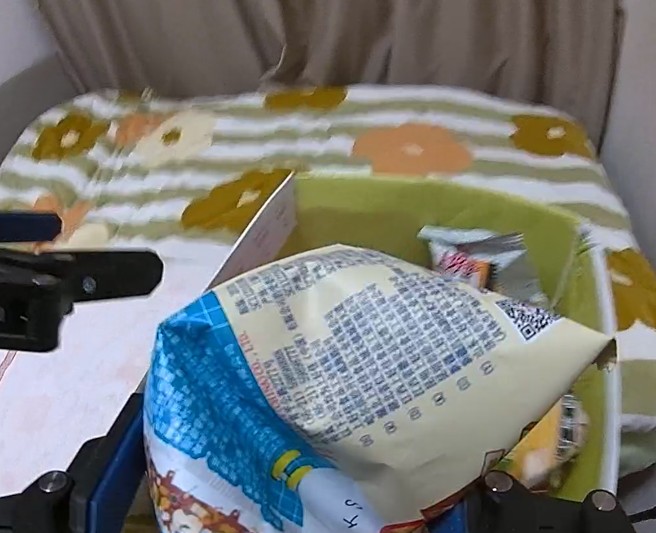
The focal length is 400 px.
**Which has the larger distance to the camera, the spot at pixel (314, 190) or the spot at pixel (197, 392)?**
The spot at pixel (314, 190) is further.

**The spot at pixel (438, 322) — depth?**
I'd estimate 9.4cm.

**Which object, the spot at pixel (4, 79) or the spot at pixel (11, 411), has more distance to the camera?**
It would be the spot at pixel (4, 79).

**What's the camera depth reading for the spot at pixel (592, 404)?**
That's 18.0cm.

**Give me the range from the camera to the spot at pixel (96, 35).**
That's 129.6cm.

